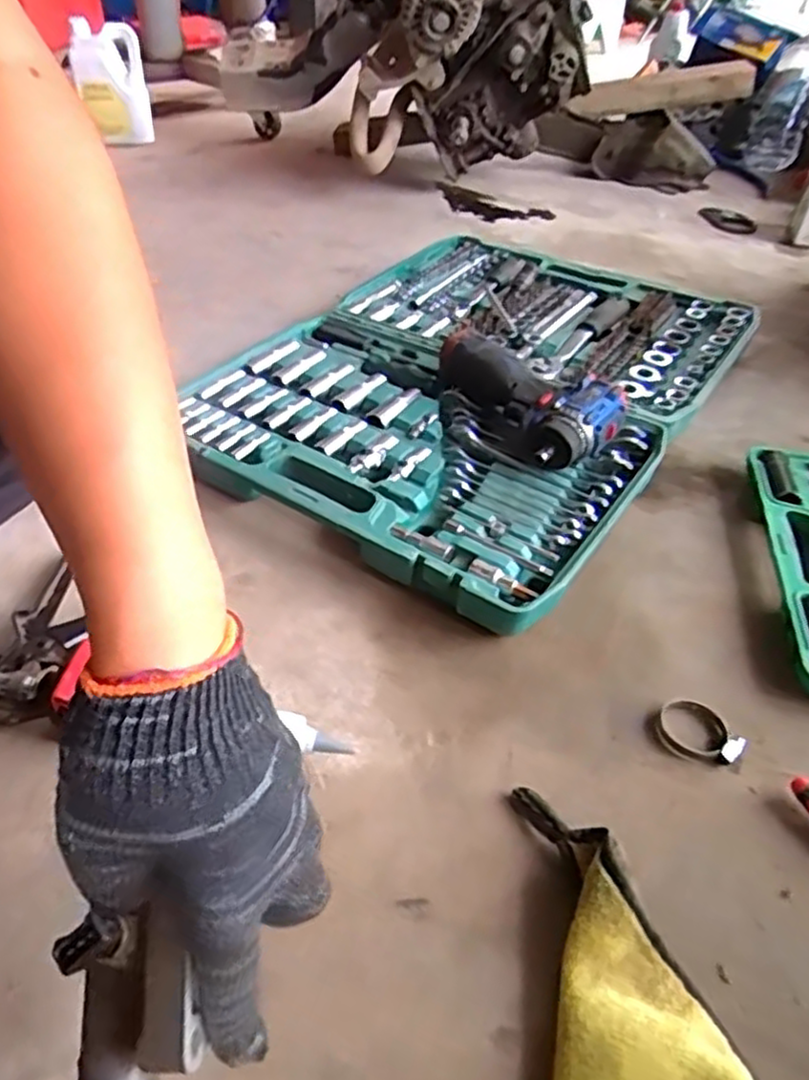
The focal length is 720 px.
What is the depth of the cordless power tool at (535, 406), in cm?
74.8
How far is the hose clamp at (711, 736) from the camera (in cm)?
51.1
